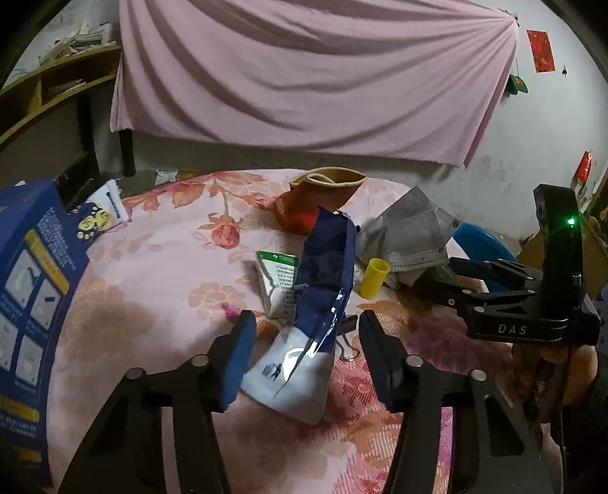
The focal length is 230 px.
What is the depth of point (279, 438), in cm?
8.9
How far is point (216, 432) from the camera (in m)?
0.084
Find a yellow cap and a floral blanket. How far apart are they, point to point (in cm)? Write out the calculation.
Yellow cap: at (376, 271), depth ~ 15.6 cm
Floral blanket: at (167, 282), depth ~ 13.2 cm
Difference in the image plane ~ 13.8 cm
Depth difference = 15.6 - 13.2 = 2.4 cm
Distance = sqrt(difference in the image plane**2 + depth difference**2) = sqrt(13.8**2 + 2.4**2) = 14.0 cm
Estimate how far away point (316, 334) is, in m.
0.105
